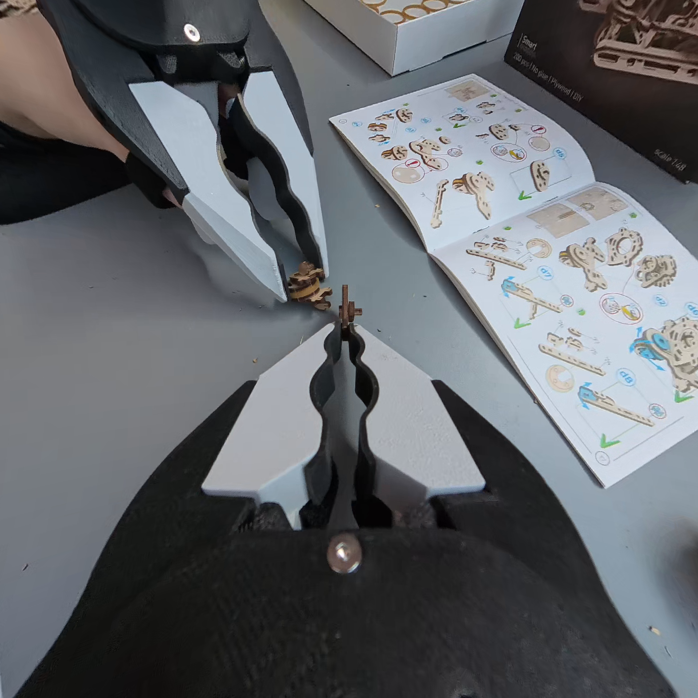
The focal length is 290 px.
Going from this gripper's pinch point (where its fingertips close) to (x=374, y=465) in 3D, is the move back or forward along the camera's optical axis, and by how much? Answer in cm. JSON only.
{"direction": "back", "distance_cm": 8.2}

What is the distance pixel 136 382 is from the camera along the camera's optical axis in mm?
159

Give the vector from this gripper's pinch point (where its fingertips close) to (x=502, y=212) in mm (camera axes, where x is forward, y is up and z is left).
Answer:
(45, 79, -106)

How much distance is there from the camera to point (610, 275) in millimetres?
176

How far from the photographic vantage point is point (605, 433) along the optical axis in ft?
0.476

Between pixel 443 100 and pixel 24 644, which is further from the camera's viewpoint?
pixel 443 100

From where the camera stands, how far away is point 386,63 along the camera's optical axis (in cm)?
25.9

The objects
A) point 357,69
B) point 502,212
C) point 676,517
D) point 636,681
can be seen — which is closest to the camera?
point 636,681

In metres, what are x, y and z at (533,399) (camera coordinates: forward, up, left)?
(0.154, -0.026, -0.097)

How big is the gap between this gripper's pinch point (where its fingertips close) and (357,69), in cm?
26.6

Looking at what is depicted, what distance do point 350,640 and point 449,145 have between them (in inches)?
10.42

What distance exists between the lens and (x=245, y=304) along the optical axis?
0.579 ft

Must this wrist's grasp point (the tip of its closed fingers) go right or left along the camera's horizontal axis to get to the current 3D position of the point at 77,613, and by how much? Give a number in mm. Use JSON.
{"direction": "left", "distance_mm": 42}

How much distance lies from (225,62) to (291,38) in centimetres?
23.2

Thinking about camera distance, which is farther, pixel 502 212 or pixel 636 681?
pixel 502 212

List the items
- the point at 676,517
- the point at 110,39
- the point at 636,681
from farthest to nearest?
1. the point at 676,517
2. the point at 110,39
3. the point at 636,681

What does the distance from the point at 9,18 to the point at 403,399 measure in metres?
0.253

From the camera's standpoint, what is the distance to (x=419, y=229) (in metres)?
0.187

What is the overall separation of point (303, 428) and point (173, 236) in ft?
0.607

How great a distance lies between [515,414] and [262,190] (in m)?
0.193

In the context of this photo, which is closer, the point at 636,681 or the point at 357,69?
the point at 636,681

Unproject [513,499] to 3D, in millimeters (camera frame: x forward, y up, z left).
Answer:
(62, -32, -35)

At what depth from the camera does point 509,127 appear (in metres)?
0.219

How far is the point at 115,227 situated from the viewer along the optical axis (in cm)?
19.9

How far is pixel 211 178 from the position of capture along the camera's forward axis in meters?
0.130

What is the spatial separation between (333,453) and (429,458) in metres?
0.083

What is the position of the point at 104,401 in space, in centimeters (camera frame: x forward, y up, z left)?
(15.5, -2.8, 13.0)
